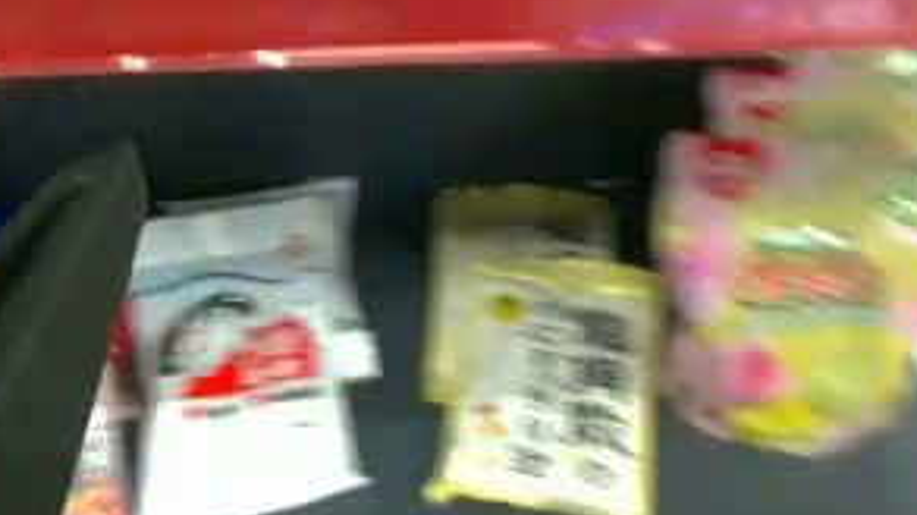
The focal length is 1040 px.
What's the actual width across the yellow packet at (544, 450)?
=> Around 11.8cm.
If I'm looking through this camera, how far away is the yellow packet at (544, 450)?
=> Around 64.2cm.
